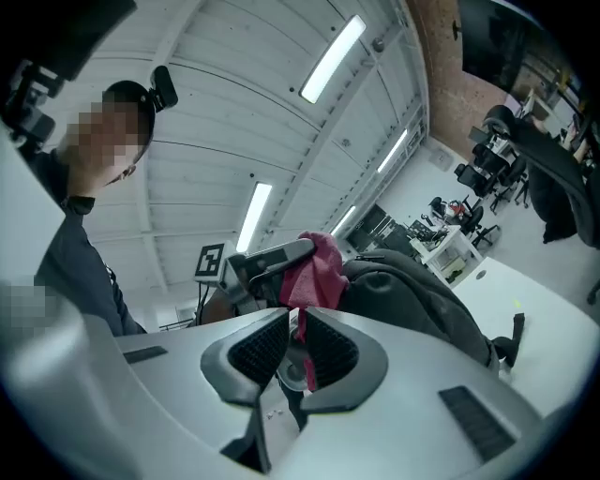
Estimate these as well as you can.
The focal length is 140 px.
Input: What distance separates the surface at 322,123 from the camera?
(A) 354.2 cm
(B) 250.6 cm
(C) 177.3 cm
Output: (C)
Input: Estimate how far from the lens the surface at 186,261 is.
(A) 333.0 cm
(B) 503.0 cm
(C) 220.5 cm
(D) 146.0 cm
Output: (C)
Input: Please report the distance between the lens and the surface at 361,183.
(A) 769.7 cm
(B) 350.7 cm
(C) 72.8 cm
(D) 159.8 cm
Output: (B)
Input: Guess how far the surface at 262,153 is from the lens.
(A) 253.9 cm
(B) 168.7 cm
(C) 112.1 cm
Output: (B)
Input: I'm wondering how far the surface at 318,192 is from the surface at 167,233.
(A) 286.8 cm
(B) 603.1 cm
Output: (A)
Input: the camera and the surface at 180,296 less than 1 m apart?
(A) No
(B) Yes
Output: (A)
